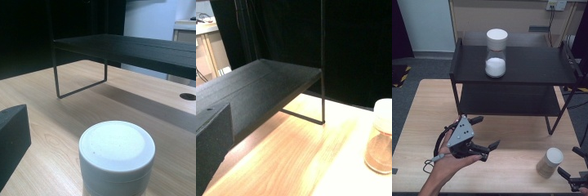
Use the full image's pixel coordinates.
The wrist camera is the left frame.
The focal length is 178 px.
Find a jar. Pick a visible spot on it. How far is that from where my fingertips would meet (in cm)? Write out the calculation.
Where the fingertips would meet: at (113, 108), depth ≈ 11.2 cm
Jar: at (116, 157), depth ≈ 11.9 cm
Forward = object depth - fingertip depth = 11.9 - 11.2 = 0.7 cm
Right of the fingertips ≈ 0.3 cm
Down from the fingertips ≈ 3.3 cm
Distance = √(forward² + right² + down²) = √(0.7² + 0.3² + 3.3²) = 3.4 cm
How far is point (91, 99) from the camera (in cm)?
54.7
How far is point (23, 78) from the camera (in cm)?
73.1
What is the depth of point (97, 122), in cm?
43.8
